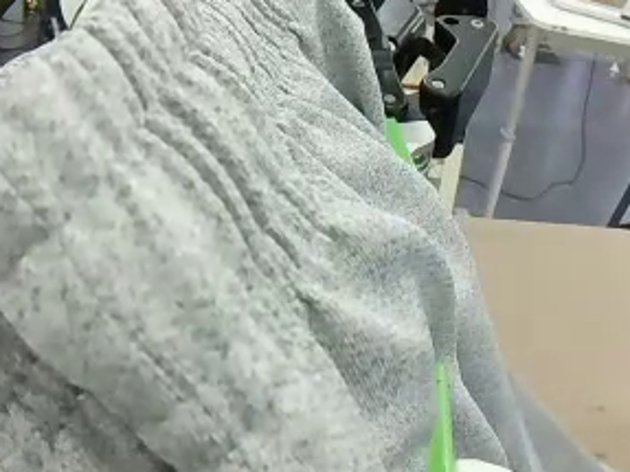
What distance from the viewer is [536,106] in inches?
134.82

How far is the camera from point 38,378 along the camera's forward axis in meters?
0.08

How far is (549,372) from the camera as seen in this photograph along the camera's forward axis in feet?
2.36

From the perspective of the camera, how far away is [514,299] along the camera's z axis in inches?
31.78

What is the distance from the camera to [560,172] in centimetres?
290.6

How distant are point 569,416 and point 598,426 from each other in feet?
0.09

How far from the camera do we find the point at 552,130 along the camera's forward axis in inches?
127.31

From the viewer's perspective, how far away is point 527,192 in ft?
9.01

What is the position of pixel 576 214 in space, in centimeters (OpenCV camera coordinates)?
(90.4, -7.2, 266.7)

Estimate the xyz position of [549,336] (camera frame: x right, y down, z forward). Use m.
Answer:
(0.231, 0.102, 0.763)

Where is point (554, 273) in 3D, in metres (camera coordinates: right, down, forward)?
(0.264, 0.043, 0.856)

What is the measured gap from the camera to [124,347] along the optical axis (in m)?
0.07

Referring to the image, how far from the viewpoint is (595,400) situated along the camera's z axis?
0.69 m
